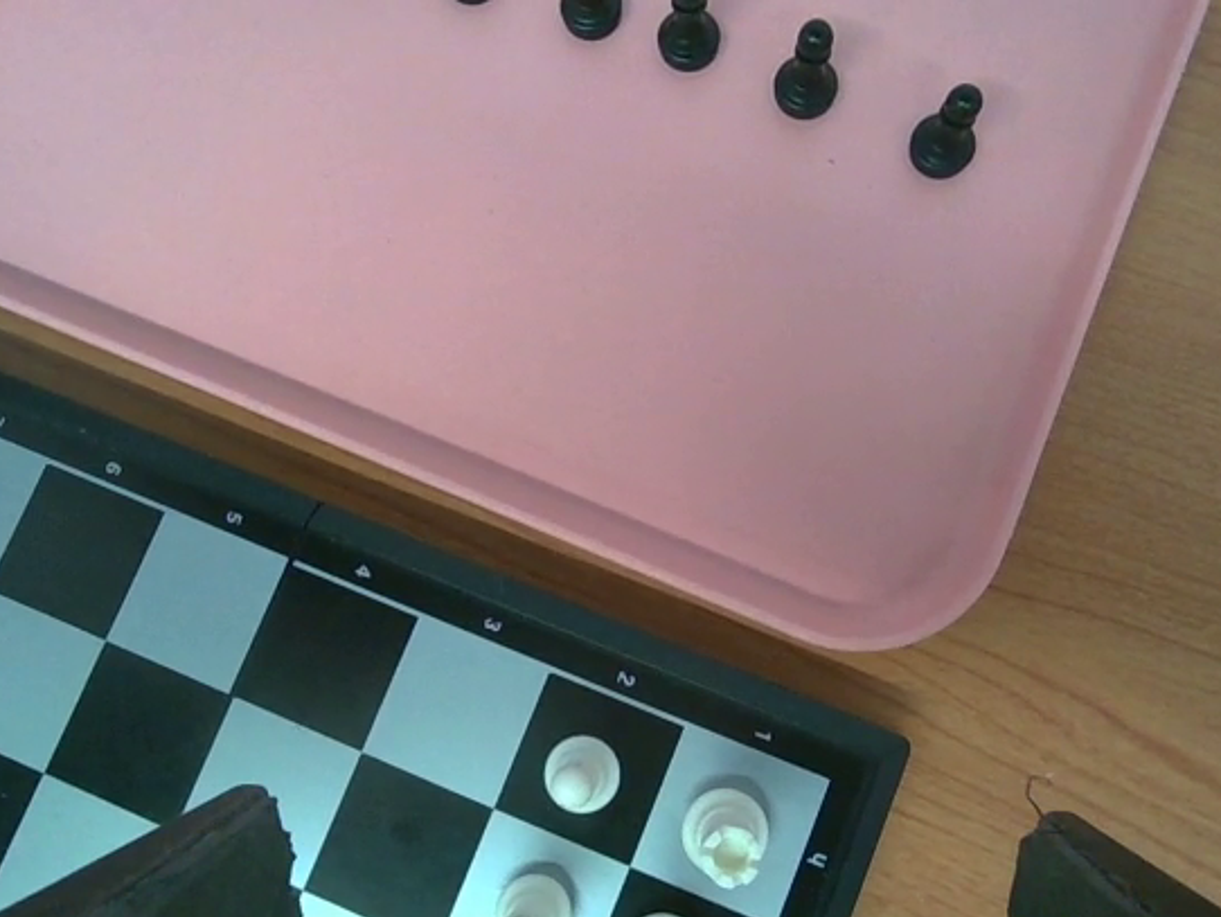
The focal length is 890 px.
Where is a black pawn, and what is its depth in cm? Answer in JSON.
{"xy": [945, 140], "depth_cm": 21.0}
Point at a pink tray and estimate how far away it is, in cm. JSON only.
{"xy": [679, 325], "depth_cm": 21.6}
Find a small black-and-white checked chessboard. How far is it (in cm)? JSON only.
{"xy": [158, 631], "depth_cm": 19.7}
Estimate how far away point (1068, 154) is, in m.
0.217
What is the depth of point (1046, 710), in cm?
20.3
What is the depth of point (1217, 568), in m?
0.205
